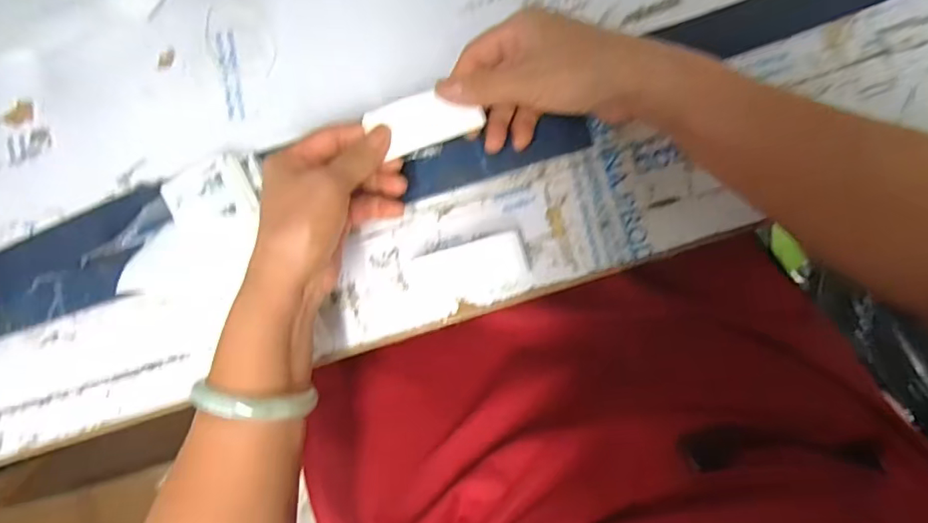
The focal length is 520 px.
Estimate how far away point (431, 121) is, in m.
0.341
